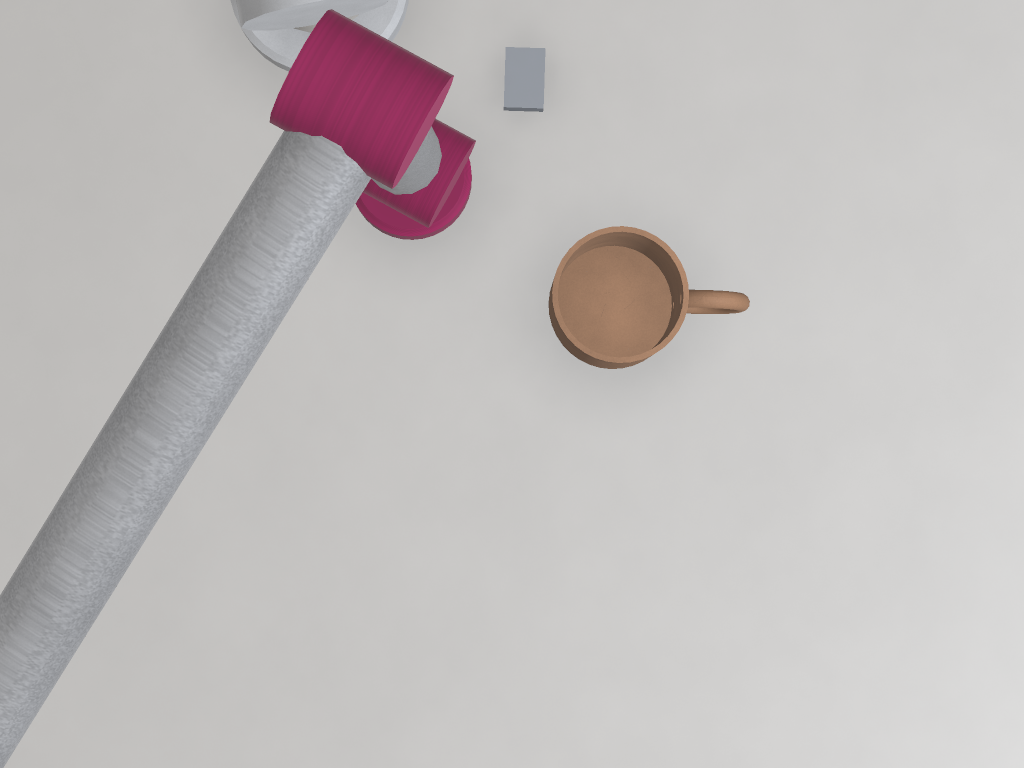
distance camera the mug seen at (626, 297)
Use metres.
1.79m
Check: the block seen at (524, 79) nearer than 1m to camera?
nope
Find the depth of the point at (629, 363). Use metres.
1.70m
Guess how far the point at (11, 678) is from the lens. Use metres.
1.34m
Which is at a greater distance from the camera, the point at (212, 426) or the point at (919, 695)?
the point at (919, 695)
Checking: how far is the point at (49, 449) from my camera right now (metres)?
1.79m
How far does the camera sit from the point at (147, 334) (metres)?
1.79m
